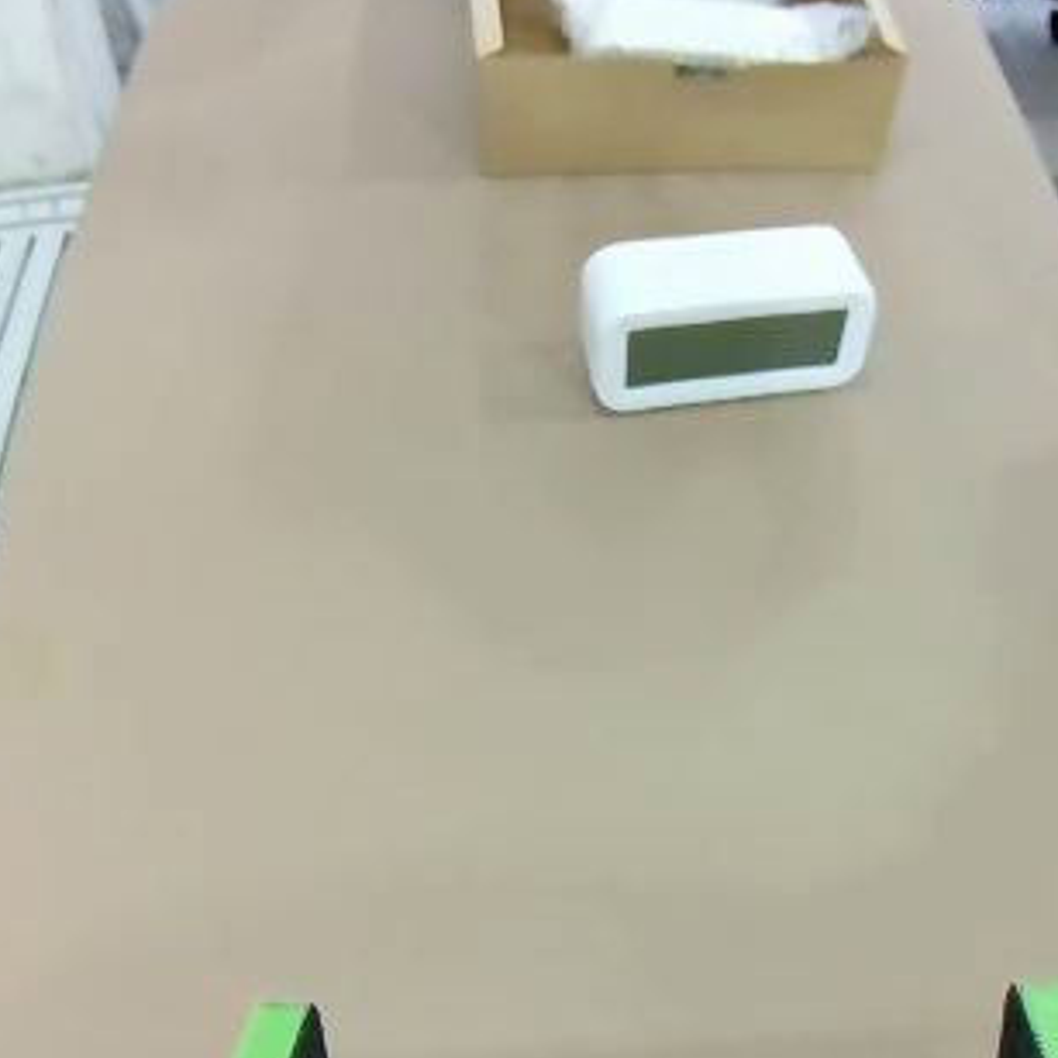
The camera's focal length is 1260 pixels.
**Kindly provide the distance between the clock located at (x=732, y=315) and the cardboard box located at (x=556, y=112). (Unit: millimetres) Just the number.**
198

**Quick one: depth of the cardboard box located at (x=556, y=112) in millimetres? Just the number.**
659

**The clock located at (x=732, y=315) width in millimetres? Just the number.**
82

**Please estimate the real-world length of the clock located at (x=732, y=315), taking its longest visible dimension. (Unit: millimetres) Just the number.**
140

